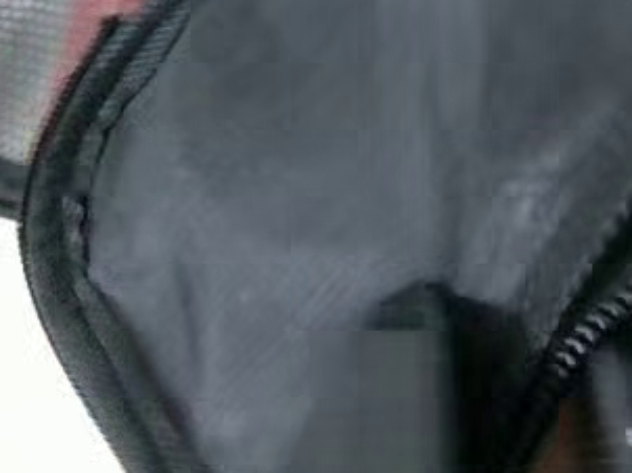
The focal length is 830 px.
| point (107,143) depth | 15.5 cm |
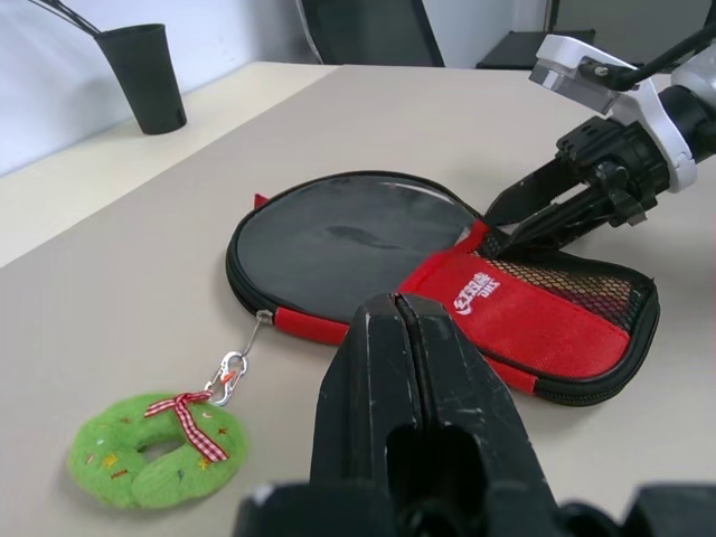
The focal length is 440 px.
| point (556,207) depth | 25.7 cm |
